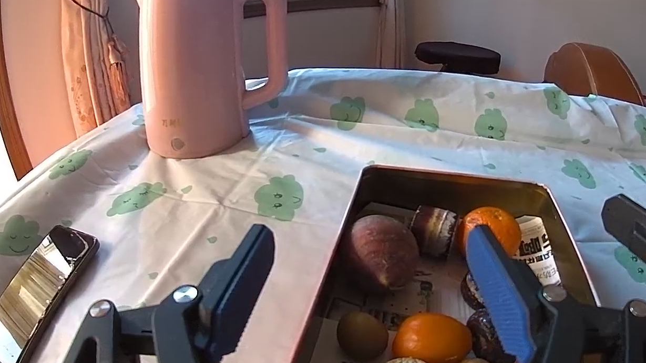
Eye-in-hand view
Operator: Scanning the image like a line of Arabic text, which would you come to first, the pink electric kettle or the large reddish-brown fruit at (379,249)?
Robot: the large reddish-brown fruit
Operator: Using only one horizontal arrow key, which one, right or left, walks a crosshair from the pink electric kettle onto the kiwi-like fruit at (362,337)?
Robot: right
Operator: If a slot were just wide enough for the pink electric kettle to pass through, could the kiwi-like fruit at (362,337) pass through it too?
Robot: yes
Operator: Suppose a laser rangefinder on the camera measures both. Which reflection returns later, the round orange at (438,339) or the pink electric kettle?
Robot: the pink electric kettle
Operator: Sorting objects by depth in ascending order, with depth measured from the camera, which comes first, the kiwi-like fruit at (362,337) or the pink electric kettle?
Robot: the kiwi-like fruit
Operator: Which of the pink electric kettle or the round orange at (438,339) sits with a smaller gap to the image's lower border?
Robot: the round orange
